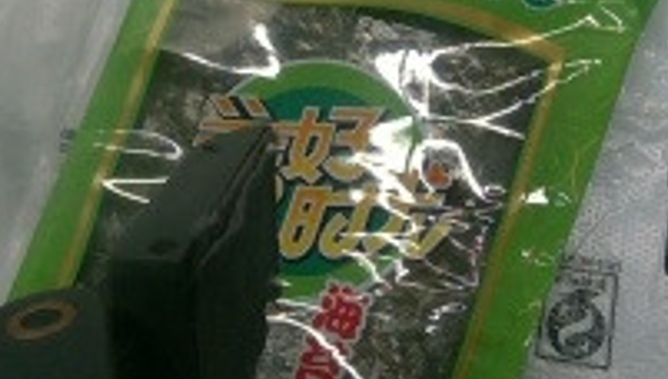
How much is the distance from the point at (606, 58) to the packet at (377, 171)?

2 inches

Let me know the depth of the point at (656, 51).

6 inches

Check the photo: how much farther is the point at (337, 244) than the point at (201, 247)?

3 inches

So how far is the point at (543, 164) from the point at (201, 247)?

3 inches

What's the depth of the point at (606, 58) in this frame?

5 inches

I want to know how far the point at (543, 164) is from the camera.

5 inches

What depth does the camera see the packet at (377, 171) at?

6 inches

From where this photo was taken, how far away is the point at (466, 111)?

6 inches

